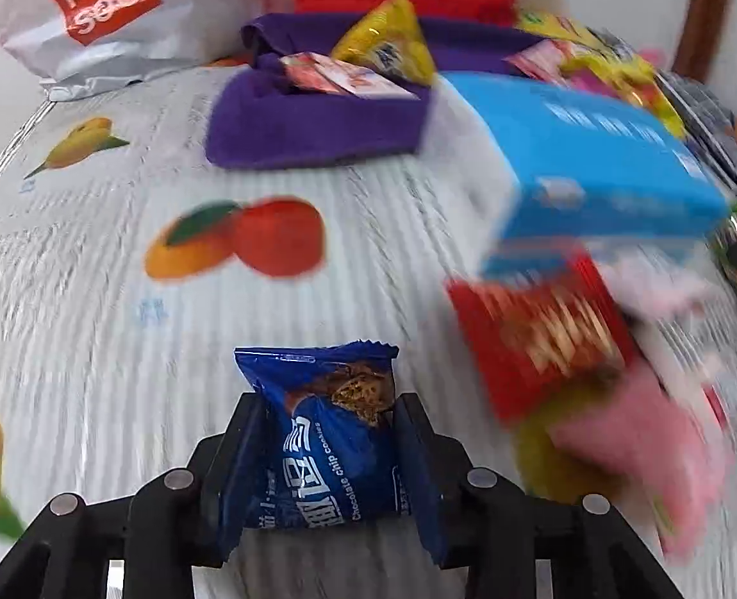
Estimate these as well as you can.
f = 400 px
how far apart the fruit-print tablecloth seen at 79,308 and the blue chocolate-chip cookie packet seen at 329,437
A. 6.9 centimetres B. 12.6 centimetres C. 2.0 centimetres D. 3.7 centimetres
B. 12.6 centimetres
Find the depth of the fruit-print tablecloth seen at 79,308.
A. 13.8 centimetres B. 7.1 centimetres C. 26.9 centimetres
A. 13.8 centimetres
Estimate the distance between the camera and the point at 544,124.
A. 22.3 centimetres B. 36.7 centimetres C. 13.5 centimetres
C. 13.5 centimetres
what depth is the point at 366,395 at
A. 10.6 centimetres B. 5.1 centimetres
A. 10.6 centimetres
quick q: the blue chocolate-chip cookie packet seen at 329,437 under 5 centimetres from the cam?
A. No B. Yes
A. No
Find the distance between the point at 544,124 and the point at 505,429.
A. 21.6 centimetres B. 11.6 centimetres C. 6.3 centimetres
B. 11.6 centimetres
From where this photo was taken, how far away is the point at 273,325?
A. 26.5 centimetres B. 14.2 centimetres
B. 14.2 centimetres
